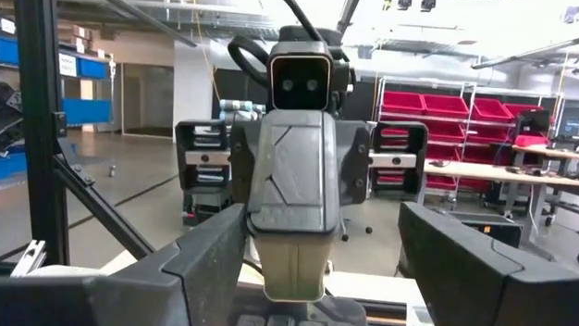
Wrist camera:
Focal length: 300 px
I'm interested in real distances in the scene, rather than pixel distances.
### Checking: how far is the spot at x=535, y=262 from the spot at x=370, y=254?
Around 108.0 inches

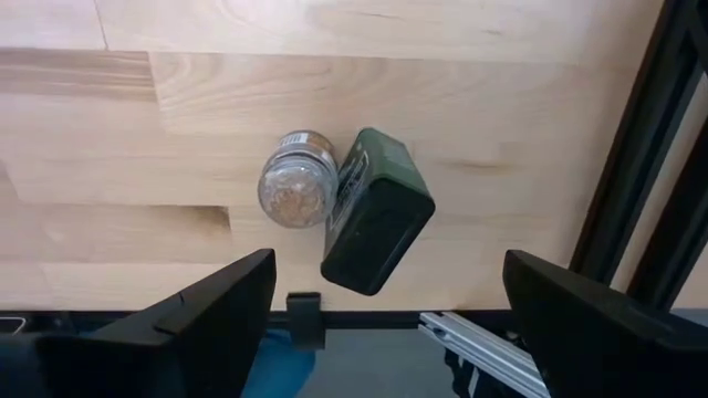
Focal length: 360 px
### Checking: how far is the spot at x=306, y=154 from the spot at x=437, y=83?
Around 3.4 inches

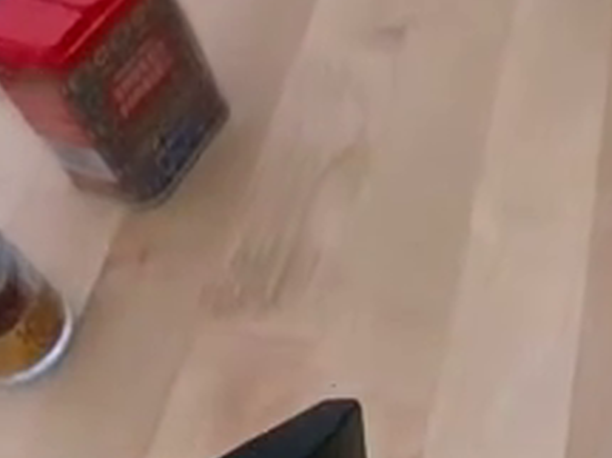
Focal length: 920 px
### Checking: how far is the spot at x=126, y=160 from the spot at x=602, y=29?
Around 8.1 inches

